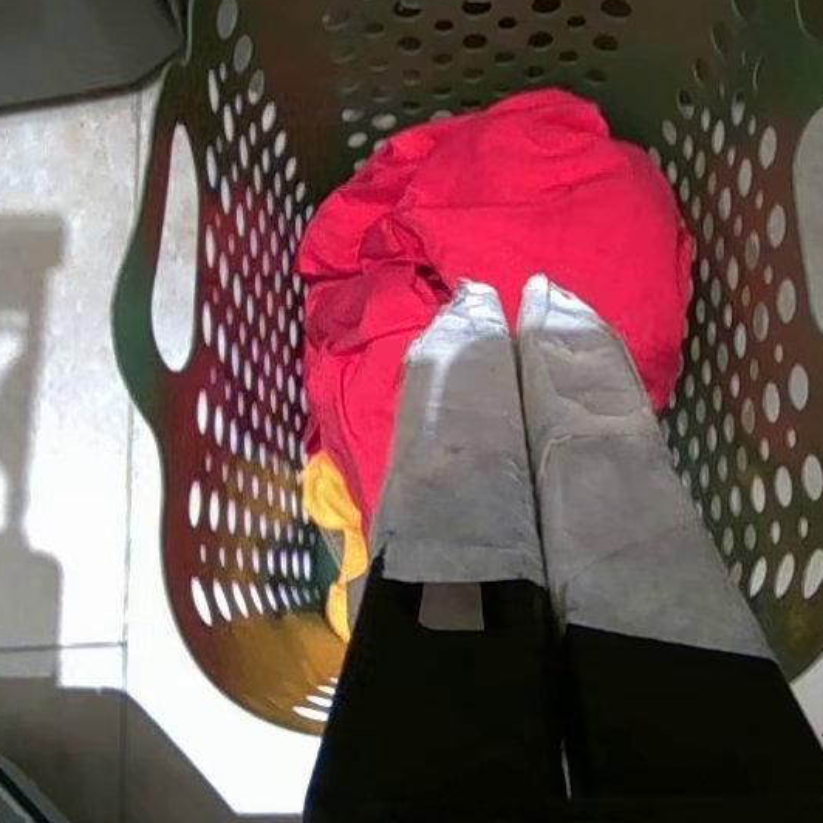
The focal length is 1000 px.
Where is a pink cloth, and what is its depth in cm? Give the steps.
Position in the image: (497, 195)
Edges: (303, 355), (680, 214)
Apparent size = sqrt((680 - 303)^2 + (355 - 214)^2) = 403 px
Real size: about 23.4 cm
Depth = focal length * real size / apparent size = 1000 * 23.4 / 403 = 58.1 cm
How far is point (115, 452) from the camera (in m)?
0.690
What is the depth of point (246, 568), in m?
0.481
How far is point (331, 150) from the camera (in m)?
0.638
